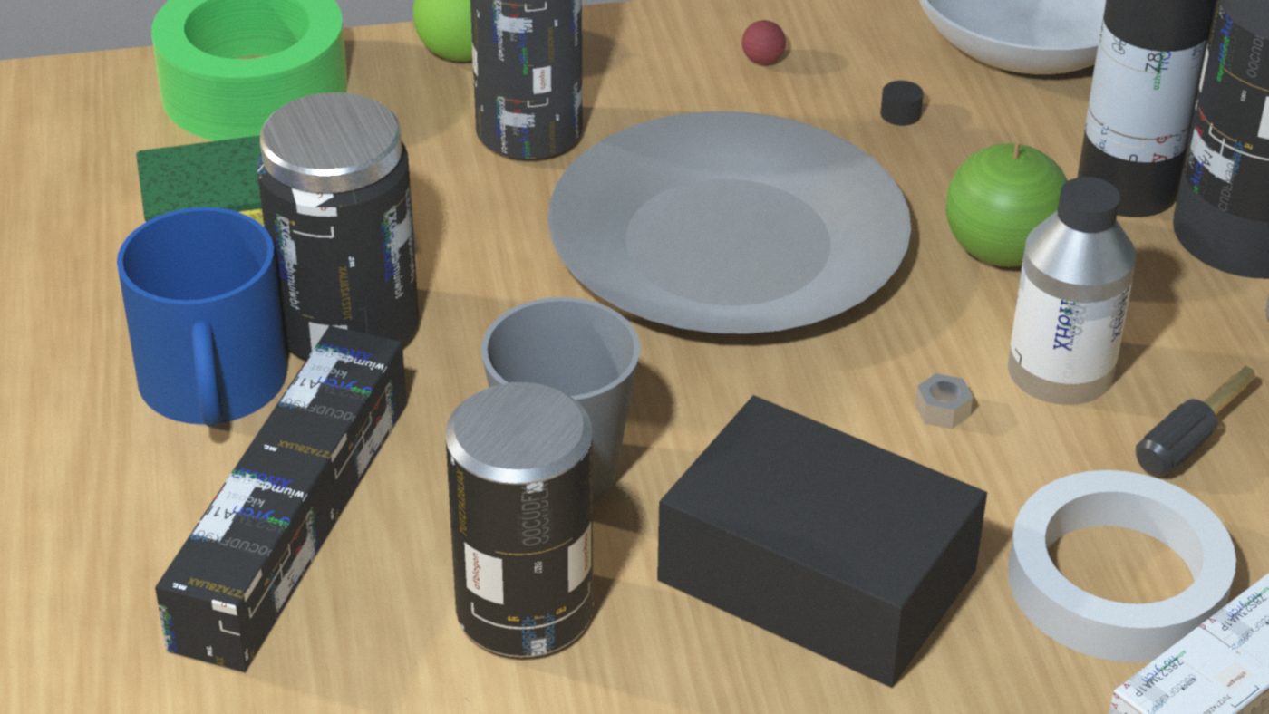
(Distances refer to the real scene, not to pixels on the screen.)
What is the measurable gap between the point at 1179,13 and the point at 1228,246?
0.137 metres

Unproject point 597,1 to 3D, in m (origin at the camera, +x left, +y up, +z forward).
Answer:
(0.029, 0.277, 1.855)

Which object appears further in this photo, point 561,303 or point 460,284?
point 460,284

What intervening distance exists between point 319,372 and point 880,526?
0.299 m

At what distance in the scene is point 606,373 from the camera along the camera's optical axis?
1.202 m

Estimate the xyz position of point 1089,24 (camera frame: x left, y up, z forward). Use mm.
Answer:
(-293, 214, 1531)

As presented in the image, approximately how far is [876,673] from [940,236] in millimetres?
344

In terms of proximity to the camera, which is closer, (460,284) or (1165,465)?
(1165,465)

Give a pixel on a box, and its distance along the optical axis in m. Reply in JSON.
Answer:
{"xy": [820, 538], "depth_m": 1.108}

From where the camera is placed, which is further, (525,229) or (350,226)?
(525,229)

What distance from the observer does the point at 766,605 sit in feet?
3.698

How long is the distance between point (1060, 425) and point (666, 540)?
24.1 centimetres

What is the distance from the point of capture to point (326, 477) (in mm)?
1163

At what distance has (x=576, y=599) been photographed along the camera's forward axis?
3.646 feet

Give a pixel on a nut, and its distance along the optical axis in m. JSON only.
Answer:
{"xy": [947, 409], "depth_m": 1.239}

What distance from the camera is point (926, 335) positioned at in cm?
130.4

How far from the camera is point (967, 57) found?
4.951 ft

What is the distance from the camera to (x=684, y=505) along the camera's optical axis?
1124mm

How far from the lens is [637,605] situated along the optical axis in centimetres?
115.0
